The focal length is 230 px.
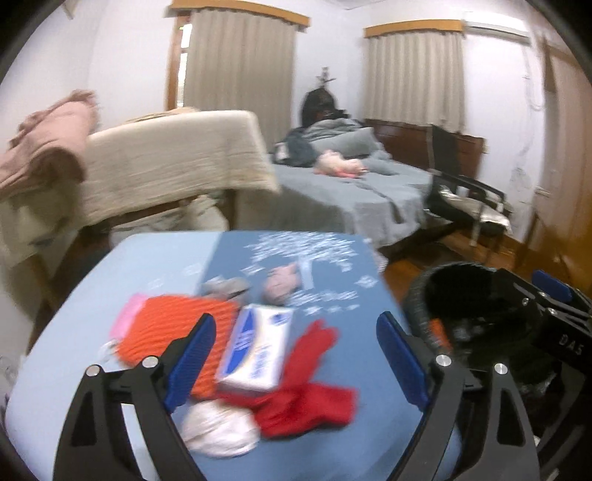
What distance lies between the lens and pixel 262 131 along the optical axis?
8.451 ft

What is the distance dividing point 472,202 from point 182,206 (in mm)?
2449

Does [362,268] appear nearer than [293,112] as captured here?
Yes

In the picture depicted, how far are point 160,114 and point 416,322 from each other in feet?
3.19

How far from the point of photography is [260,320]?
242mm

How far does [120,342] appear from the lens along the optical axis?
191mm

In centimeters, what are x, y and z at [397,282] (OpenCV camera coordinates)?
(57.6, 17.4, 119.1)

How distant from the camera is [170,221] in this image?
1750 millimetres

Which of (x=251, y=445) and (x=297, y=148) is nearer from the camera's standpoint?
(x=251, y=445)

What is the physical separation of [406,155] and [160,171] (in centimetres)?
275.5

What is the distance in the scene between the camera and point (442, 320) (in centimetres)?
39.7

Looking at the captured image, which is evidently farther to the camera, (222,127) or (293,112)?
(293,112)

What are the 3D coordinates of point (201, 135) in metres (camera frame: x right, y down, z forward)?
(-0.296, -0.365, 0.596)

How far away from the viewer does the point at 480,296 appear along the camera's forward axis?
1.216 feet

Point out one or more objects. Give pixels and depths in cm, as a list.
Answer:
- white box [255, 351]: 20.6 cm

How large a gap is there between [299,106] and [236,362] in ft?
10.64

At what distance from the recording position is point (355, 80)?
104.33 inches

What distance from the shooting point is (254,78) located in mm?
2139
